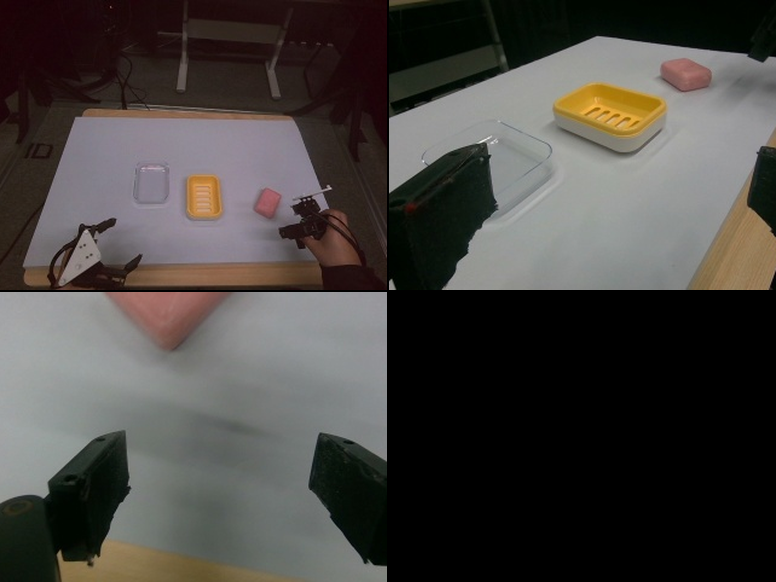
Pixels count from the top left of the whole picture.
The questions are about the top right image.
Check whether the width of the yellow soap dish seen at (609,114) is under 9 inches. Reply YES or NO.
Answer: YES
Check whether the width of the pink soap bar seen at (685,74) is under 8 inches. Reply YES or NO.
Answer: YES
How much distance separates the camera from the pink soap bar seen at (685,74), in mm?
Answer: 405 millimetres
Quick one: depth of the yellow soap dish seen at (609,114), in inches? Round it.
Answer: 14 inches
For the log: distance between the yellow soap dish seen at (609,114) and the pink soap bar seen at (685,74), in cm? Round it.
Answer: 15 centimetres
